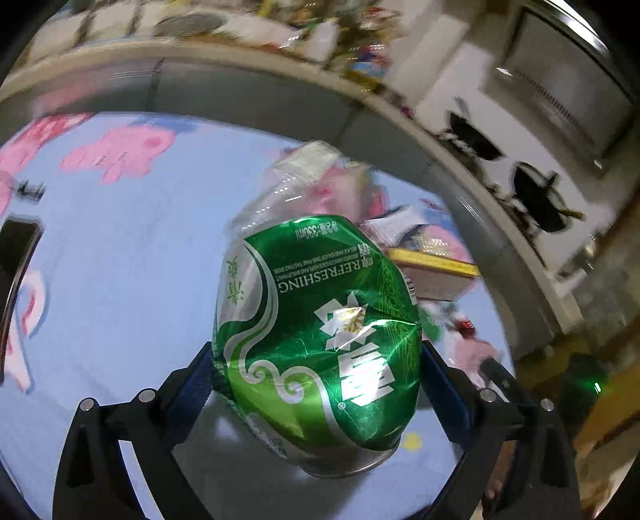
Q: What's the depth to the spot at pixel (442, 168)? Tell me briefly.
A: Close to 67.3 cm.
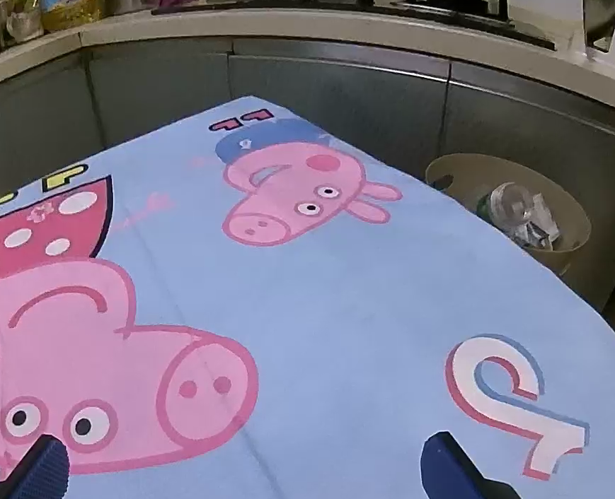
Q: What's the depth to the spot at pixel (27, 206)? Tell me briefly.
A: Close to 38.0 cm.
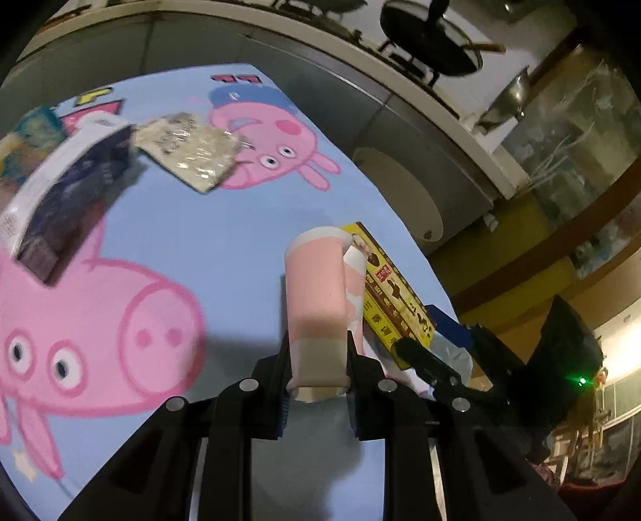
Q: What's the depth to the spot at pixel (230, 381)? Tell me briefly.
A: Close to 13.2 cm.
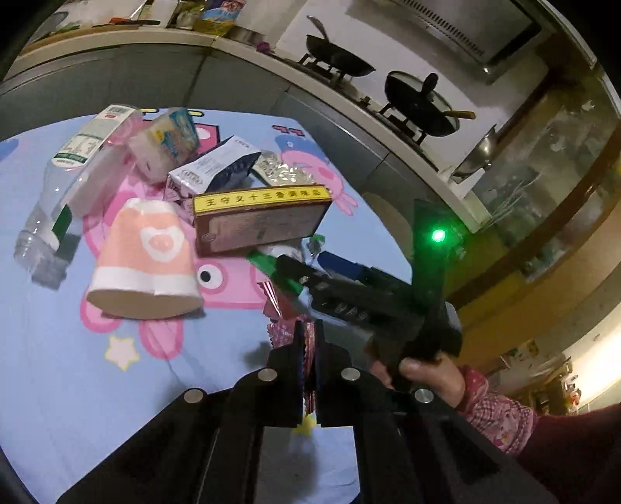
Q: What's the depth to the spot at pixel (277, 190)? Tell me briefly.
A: Close to 19.3 cm.
